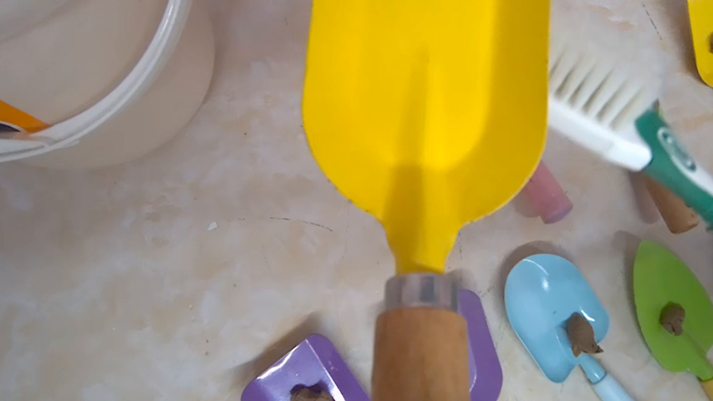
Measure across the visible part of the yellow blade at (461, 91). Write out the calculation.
Real size ~ 6.7 cm
Edge pixels: (306, 79), (546, 98)
Size in pixels = sqrt((546 - 306)**2 + (98 - 79)**2) = 241 px
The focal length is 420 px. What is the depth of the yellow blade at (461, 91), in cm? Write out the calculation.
Distance = focal length * real size / size in pixels = 420 * 6.7 / 241 = 11.7 cm
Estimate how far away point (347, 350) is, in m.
0.304
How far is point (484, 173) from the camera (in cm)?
12.0
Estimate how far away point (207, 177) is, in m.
0.317
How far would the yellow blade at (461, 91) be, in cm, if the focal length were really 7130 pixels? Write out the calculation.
Distance = focal length * real size / size in pixels = 7130 * 6.7 / 241 = 198.2 cm
